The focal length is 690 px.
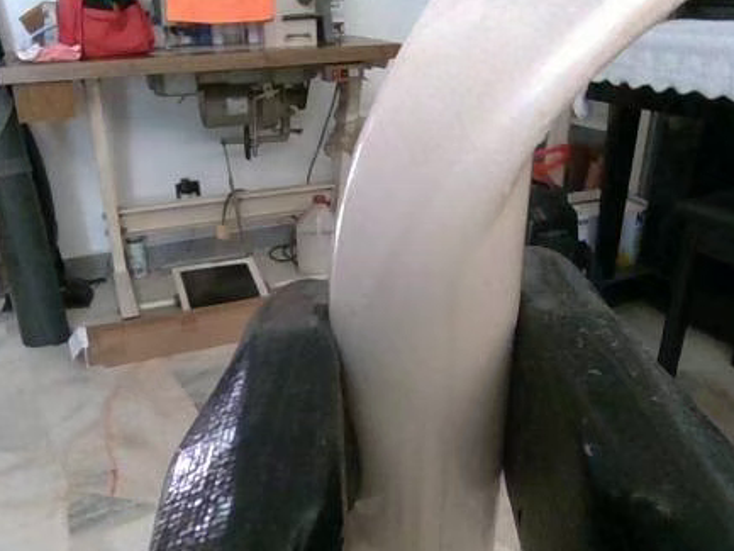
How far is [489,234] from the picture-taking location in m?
0.067

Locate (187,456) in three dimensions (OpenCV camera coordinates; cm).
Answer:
(-1.9, 1.9, 6.9)

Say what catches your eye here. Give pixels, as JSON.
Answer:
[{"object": "sewing machine bench", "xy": [200, 70]}]

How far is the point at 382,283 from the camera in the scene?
0.229ft

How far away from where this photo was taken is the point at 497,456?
0.277ft

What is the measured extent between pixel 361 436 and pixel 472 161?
35 millimetres

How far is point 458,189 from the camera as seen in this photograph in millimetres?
65

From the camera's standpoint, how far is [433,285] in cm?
6.7

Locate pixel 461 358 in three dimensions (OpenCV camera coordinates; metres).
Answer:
(0.010, 0.009, 0.071)

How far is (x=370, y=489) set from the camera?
0.083 m

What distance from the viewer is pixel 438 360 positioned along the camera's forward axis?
7.1 cm

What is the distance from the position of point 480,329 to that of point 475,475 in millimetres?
24

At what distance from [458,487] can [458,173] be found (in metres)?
0.040

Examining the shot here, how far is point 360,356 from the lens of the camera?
0.075m

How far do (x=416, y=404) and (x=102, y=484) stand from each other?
1.301 metres
